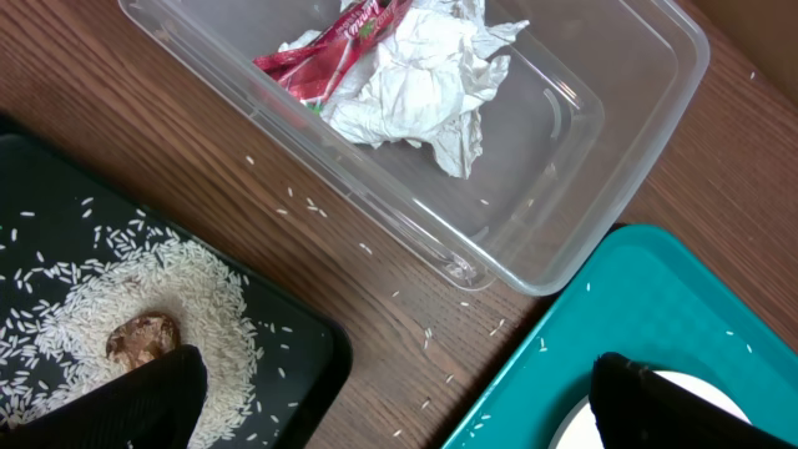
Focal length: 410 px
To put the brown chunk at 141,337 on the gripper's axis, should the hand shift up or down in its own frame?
down
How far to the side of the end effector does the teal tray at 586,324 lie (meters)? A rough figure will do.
right by 0.14 meters
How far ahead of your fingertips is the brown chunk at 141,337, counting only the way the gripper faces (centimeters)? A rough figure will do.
11 centimeters
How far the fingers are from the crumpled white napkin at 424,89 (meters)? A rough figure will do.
0.20 meters
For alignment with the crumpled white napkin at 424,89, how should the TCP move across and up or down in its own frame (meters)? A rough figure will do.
right by 0.02 meters, then up by 0.04 meters
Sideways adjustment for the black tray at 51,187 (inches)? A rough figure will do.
left by 9 inches
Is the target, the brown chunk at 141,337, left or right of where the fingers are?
left
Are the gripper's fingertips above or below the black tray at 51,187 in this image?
below
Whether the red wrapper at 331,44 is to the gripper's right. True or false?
false
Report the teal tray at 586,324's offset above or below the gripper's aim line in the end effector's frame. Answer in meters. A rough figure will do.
down by 0.13 meters
